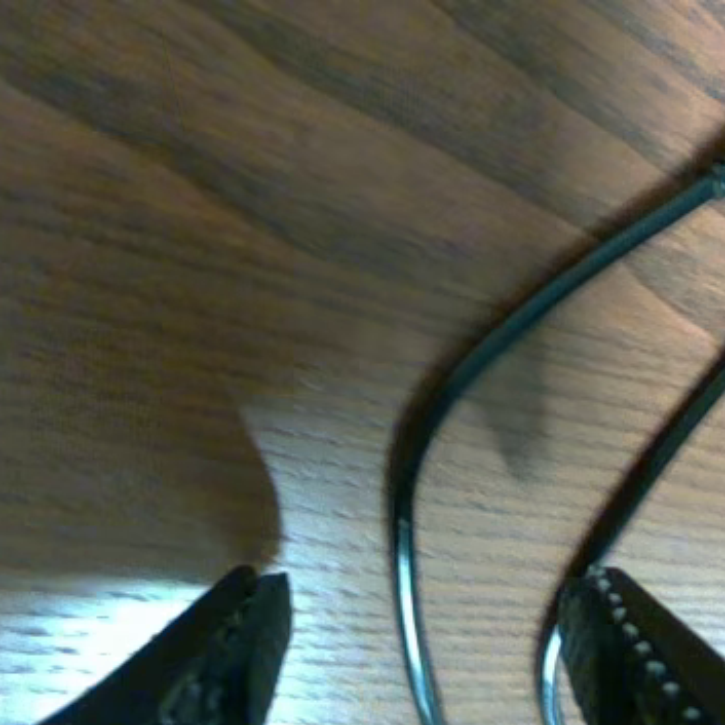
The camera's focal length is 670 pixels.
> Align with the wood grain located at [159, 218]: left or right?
Hmm, left.
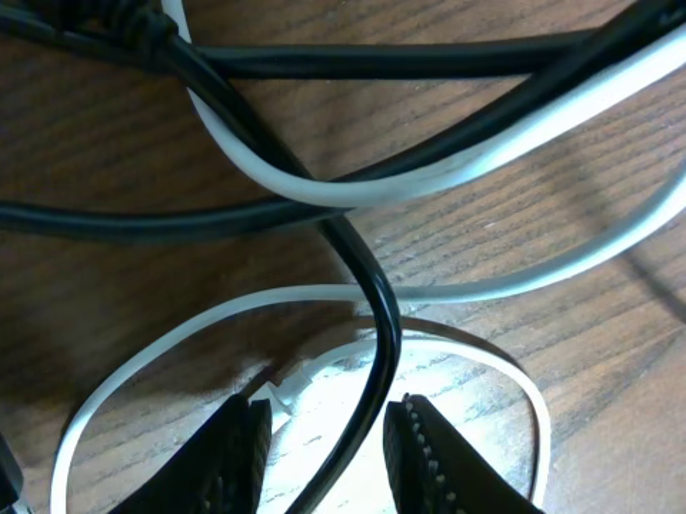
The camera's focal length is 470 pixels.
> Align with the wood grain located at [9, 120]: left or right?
Hmm, left.
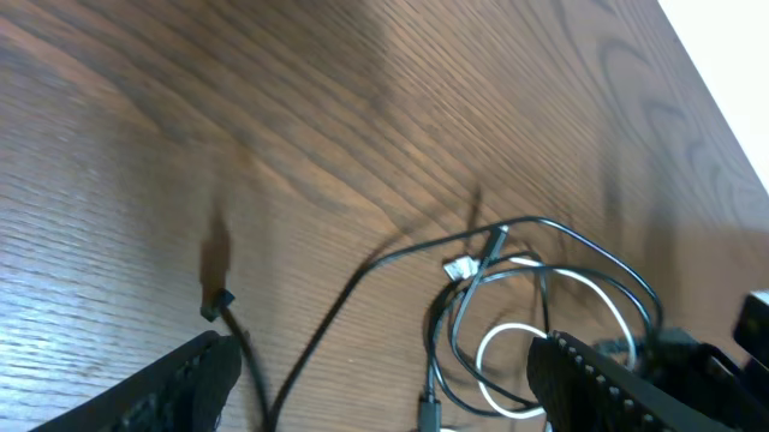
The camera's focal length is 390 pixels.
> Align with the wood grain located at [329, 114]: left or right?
Hmm, left.
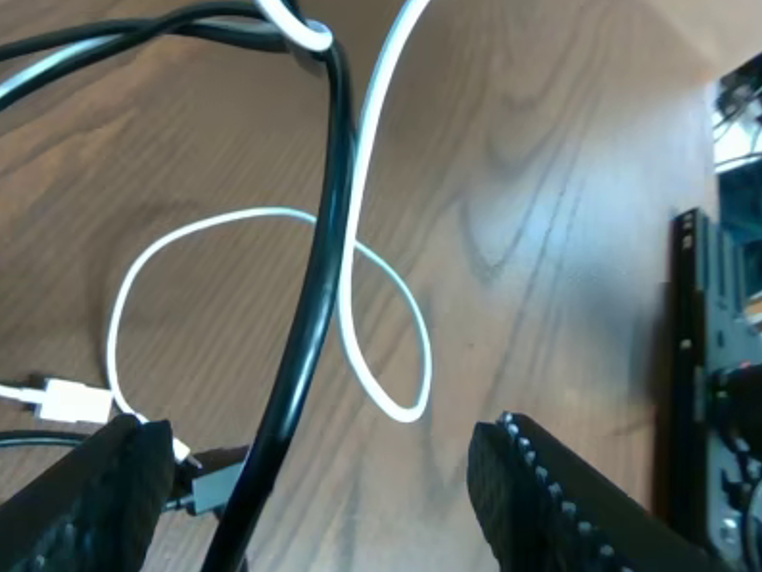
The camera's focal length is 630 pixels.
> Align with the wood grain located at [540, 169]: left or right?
Hmm, right.
